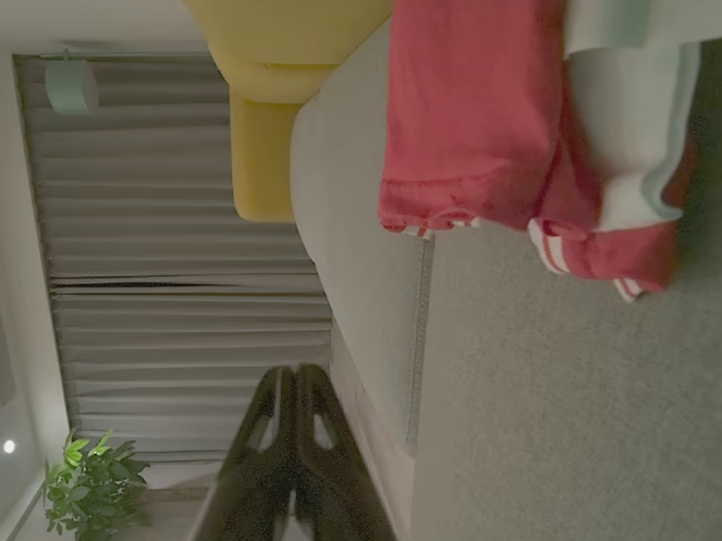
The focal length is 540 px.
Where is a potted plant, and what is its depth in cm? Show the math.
Location: (94, 483)
Endpoints: (49, 530), (135, 460)
Size in the image = sqrt((135 - 49)**2 + (530 - 460)**2) = 111 px
Actual size ~ 73.3 cm
Depth = focal length * actual size / size in the image = 540 * 73.3 / 111 = 356.6 cm
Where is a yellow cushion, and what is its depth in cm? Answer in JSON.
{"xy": [262, 121], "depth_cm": 262.4}
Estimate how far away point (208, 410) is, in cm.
419.0
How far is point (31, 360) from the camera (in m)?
3.834
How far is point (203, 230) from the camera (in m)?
3.718
